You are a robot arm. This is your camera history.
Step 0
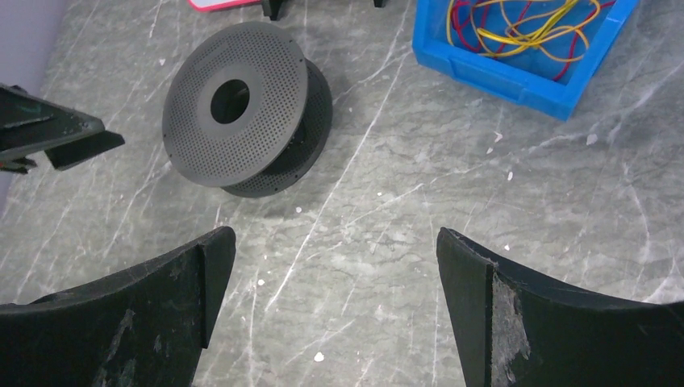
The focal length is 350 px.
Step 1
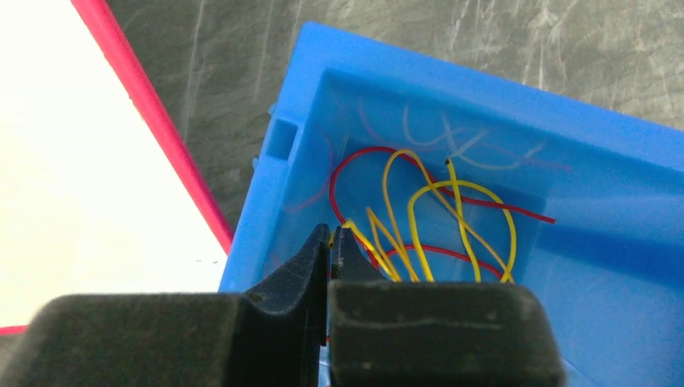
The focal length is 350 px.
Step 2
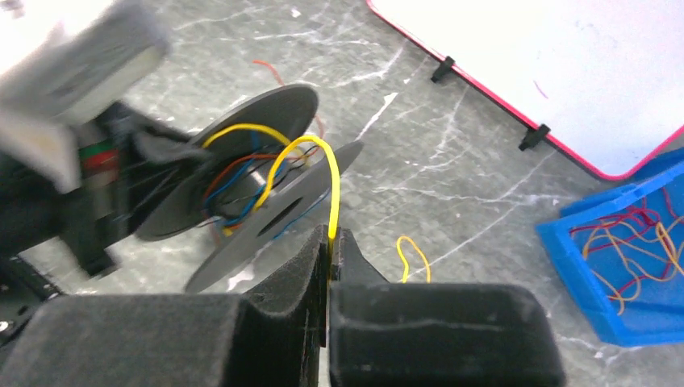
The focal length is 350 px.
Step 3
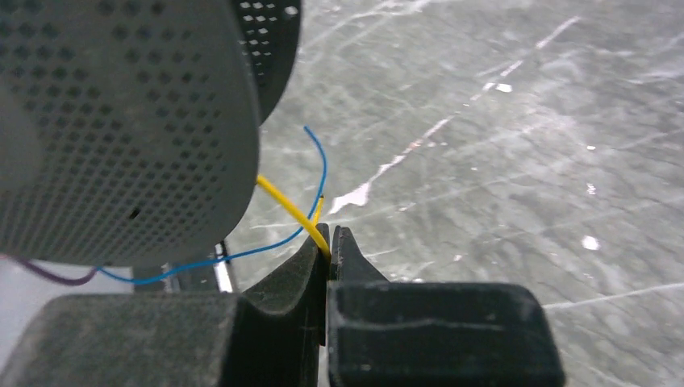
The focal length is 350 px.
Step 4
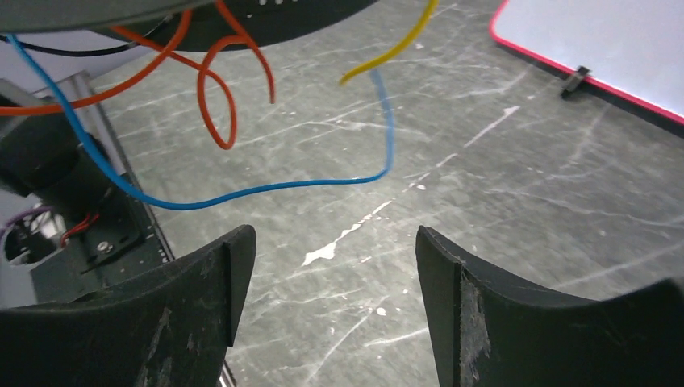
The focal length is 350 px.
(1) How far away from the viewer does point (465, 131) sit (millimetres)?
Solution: 423
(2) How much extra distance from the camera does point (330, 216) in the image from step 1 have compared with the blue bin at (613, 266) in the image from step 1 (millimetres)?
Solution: 64
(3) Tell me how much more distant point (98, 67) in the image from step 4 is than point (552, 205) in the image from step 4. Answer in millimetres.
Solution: 232
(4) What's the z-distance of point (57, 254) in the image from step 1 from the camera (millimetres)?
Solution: 149
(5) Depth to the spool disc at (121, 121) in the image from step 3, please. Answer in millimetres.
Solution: 79
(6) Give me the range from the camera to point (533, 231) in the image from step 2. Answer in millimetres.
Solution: 454
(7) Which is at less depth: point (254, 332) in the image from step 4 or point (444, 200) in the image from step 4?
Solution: point (254, 332) in the image from step 4
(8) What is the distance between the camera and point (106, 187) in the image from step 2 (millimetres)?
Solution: 136
